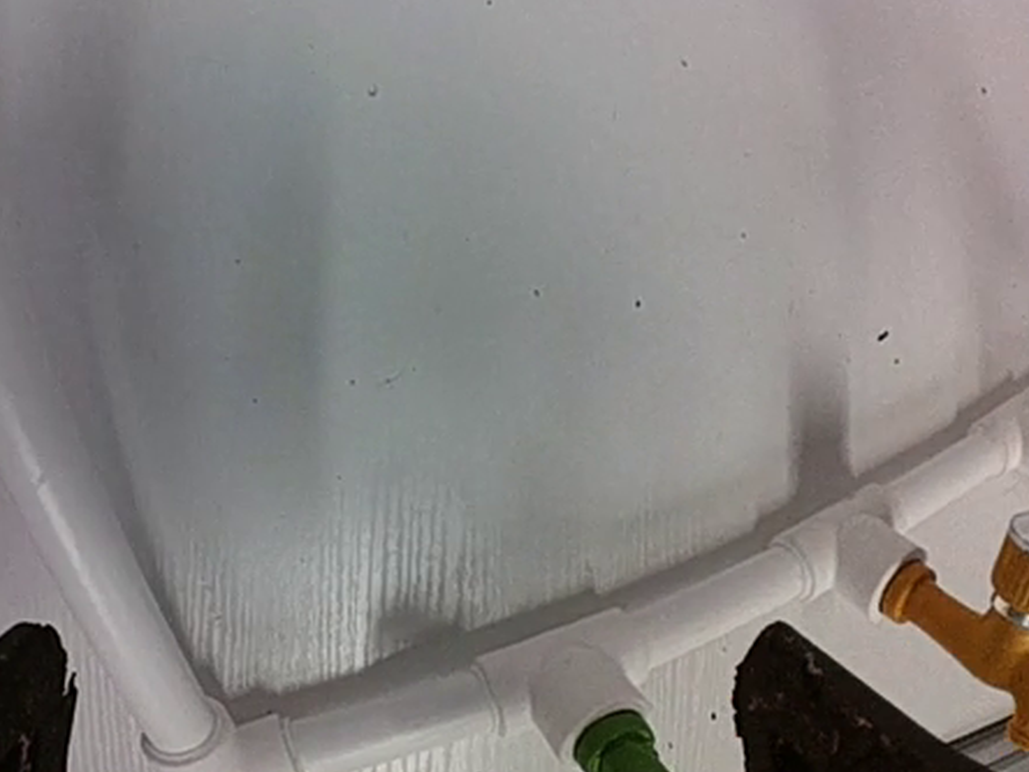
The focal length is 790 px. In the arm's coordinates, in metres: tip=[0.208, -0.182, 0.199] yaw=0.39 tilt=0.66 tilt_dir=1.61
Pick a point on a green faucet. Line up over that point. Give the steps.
Green faucet: at (636, 770)
Going straight down, the gripper lands at: (279, 502)
Error right in the picture ≈ 0.104 m
Error up in the picture ≈ -0.087 m
Picture right, in the arm's axes = (cos(yaw), sin(yaw)) = (cos(0.39), sin(0.39)) = (0.925, 0.380)
Picture up, in the arm's axes = (-sin(yaw), cos(yaw)) = (-0.380, 0.925)
Move = error right × picture right + error up × picture up = 0.104 × (0.925, 0.380) + (-0.087) × (-0.380, 0.925) = (0.129, -0.041) m
New position = tip + move = (0.208, -0.182) + (0.129, -0.041) = (0.337, -0.223) m
Length of the move = √(0.129² + (-0.041)²) = 0.135 m
Lined up to begin with (within 0.02 m)? 0.135 ≥ 0.02, so no
